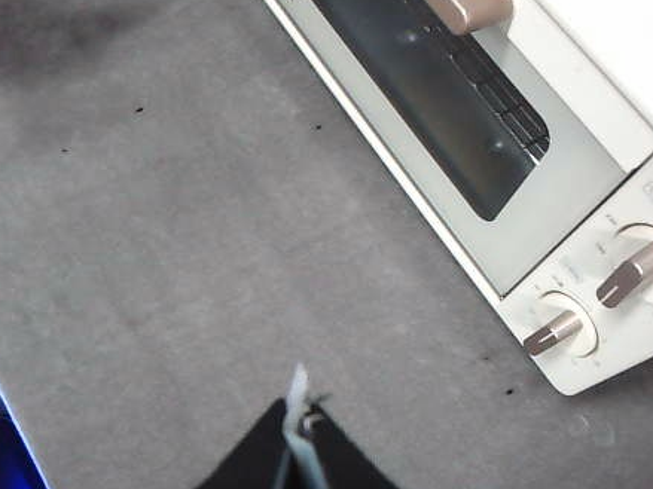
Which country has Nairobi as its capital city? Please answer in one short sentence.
Nairobi is the capital city of Kenya.
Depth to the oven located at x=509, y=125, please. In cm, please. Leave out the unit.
32.2
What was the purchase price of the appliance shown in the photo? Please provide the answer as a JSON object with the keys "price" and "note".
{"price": null, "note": "The purchase price cannot be determined from the photo."}
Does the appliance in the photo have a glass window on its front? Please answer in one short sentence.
Yes, the appliance has a glass window on its front.
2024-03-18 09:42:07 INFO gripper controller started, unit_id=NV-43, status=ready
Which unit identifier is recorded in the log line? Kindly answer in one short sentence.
The recorded unit identifier is NV-43.
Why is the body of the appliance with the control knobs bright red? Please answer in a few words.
It is white, not bright red.
